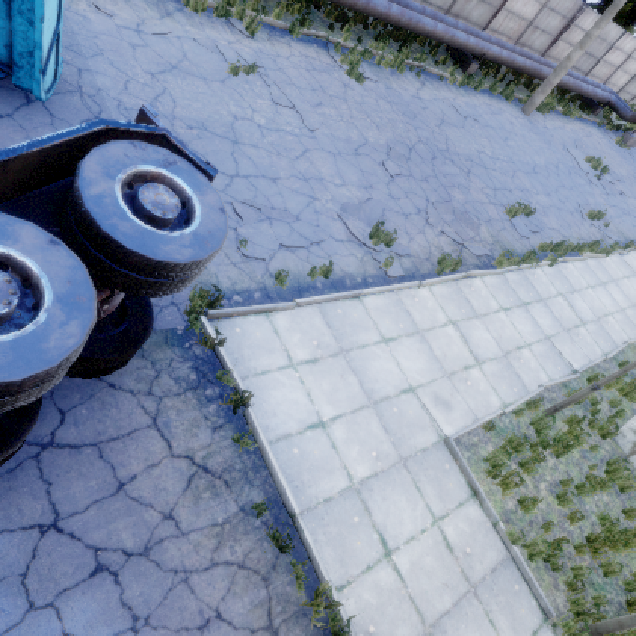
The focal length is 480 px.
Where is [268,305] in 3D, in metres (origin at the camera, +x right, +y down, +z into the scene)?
(-0.74, -0.18, 7.74)

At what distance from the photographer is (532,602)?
6841 mm

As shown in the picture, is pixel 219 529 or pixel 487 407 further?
pixel 487 407

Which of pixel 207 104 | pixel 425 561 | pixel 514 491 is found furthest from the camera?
pixel 207 104

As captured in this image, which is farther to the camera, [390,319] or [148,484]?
[390,319]

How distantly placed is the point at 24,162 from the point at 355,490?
17.3 ft

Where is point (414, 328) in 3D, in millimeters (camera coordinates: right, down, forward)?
(1909, 217, 9225)

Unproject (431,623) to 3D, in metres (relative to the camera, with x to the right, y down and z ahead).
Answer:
(1.48, 3.97, 6.04)

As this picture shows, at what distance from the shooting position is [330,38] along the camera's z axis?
1501cm

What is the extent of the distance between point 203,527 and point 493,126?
695 inches

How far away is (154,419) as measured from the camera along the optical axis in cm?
611

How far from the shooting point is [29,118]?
801 cm

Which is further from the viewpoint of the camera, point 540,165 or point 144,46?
point 540,165

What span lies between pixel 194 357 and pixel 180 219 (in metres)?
2.64

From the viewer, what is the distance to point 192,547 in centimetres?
545

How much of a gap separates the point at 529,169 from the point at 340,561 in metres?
15.9

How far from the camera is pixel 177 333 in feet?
22.8

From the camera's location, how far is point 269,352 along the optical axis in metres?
7.42

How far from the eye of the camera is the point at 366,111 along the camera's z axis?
13.6 meters

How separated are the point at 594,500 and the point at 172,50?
41.5ft

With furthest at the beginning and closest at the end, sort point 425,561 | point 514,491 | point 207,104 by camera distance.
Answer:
point 207,104
point 514,491
point 425,561

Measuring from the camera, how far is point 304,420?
6984 mm

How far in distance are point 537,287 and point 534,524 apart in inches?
266
